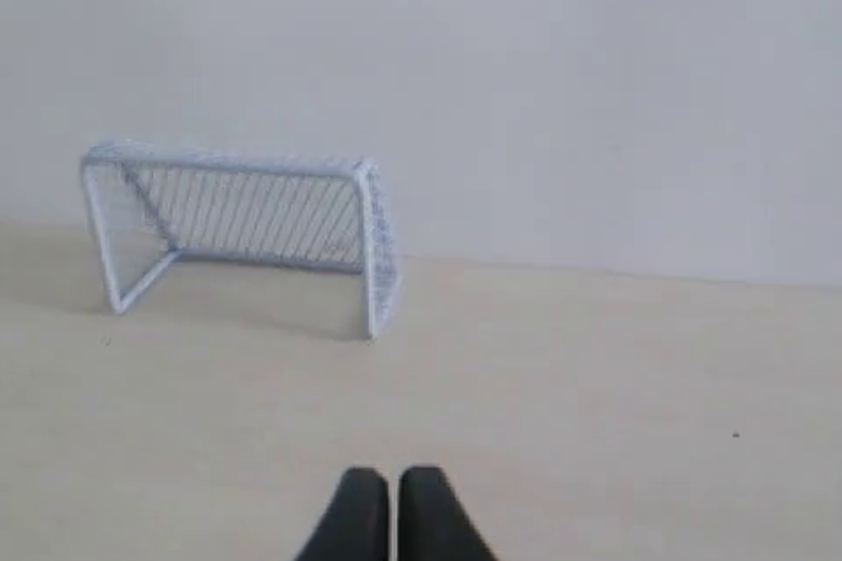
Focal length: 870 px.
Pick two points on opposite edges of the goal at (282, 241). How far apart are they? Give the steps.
Actual size ≈ 21.7 cm
Edge pixels: (92, 228), (395, 250)
Size in pixels = √((395 - 92)² + (250 - 228)²) = 304 px
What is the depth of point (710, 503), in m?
0.46
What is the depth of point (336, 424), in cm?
53.4
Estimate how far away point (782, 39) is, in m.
0.56
